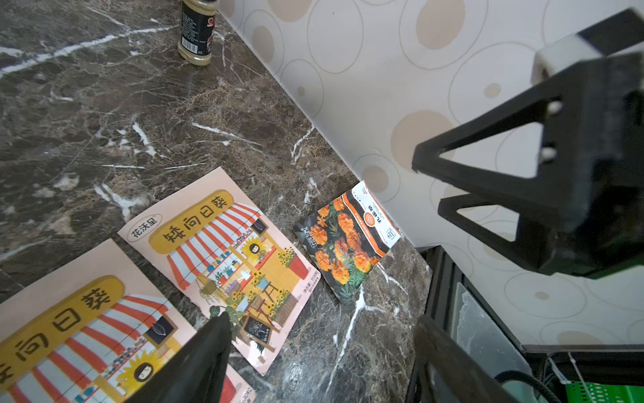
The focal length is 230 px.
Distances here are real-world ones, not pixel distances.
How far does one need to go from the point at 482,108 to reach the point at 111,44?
47.5 cm

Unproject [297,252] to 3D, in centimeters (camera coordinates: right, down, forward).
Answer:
(-2.6, 5.8, 27.5)

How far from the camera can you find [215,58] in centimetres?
33.2

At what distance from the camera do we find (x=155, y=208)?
0.209 m

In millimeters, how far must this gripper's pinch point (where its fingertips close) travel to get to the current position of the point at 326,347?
183

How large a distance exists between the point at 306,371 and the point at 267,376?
0.135 ft

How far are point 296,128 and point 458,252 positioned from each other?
15.23 inches

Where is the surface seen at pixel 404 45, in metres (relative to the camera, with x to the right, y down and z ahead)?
(0.126, -0.215, 0.332)

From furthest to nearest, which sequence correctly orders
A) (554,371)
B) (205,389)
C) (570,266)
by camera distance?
(554,371), (570,266), (205,389)

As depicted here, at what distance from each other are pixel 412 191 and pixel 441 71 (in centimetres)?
19.4

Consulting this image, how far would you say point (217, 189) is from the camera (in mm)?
251

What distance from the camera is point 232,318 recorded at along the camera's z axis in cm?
20.9

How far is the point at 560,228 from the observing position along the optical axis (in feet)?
0.297

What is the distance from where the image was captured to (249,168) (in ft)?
0.942

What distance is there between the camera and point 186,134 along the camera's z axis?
0.851ft

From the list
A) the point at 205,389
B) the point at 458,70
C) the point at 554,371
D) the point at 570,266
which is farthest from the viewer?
the point at 554,371

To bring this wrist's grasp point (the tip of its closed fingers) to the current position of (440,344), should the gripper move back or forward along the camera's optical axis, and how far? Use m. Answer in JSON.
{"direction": "back", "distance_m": 0.020}

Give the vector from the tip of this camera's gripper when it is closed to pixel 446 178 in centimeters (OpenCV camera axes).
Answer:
(7.2, -6.2, 3.2)

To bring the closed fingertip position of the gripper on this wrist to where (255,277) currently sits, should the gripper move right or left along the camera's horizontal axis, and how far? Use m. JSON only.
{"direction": "left", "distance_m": 0.066}

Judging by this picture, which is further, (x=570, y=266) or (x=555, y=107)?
(x=570, y=266)

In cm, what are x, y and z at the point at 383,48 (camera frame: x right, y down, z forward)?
(9.9, -22.1, 34.7)

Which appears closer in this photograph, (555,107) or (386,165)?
(555,107)

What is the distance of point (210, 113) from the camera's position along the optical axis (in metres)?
0.289

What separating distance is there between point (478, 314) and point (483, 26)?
1.446 feet

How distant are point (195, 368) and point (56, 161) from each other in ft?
0.751

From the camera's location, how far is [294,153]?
34.2cm

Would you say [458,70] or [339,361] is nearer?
[339,361]
